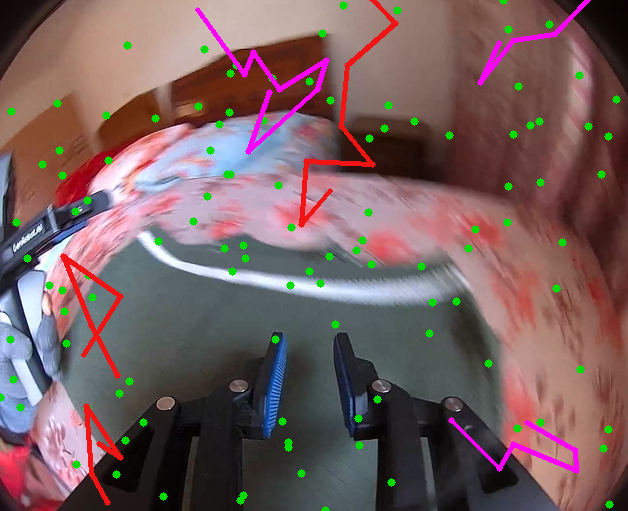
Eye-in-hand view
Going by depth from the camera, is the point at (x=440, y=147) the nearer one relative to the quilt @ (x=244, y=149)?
no
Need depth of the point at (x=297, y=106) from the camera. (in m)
1.38 m
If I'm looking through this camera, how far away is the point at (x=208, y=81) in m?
1.41 m
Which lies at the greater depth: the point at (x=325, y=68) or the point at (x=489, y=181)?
the point at (x=325, y=68)
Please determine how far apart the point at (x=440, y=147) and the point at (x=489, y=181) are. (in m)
0.99 m
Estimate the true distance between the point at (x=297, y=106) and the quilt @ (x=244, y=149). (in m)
0.70 m
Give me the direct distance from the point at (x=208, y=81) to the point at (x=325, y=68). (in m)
0.95 m
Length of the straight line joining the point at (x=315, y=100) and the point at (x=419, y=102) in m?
0.64 m
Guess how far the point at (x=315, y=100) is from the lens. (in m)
1.32 m
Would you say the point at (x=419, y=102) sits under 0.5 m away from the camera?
no
